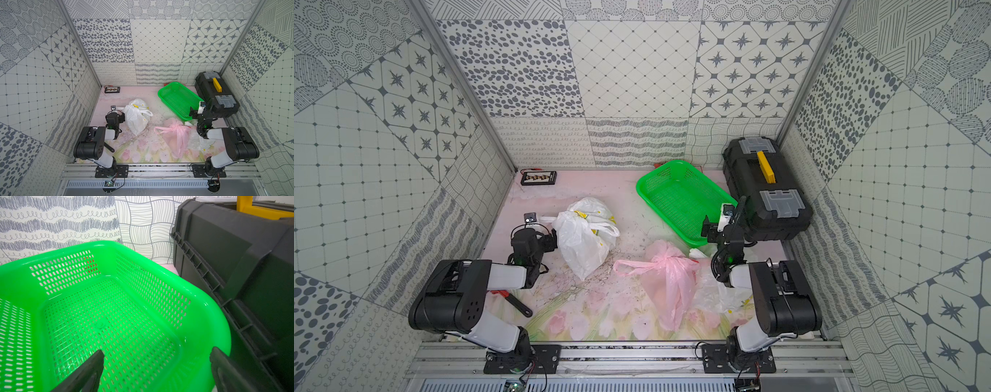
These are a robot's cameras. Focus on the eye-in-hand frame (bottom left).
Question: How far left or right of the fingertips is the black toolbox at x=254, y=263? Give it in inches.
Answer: About 3.6 in right.

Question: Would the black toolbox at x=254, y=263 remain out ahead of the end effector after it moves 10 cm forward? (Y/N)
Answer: N

